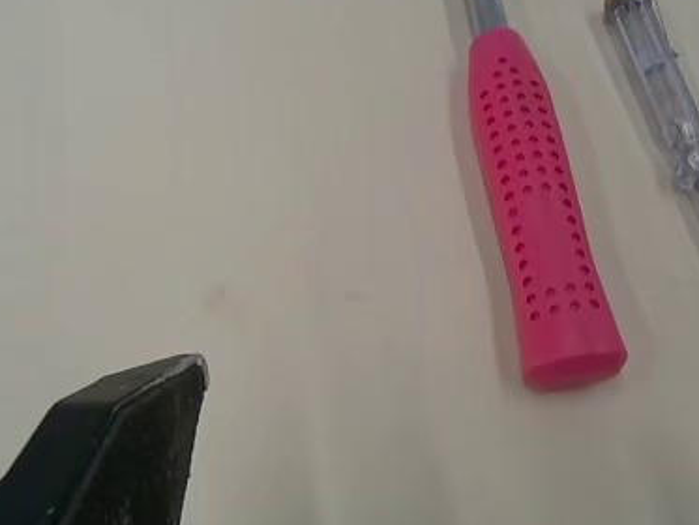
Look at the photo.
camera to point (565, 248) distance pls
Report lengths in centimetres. Around 17.9 centimetres
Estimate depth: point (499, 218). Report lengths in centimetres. Around 19.2 centimetres
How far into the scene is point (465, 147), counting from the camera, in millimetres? Around 210 millimetres
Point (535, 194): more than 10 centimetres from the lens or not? Yes
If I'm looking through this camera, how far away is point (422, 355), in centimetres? Around 18.0 centimetres
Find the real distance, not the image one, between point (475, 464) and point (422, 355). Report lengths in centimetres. Around 2.9 centimetres
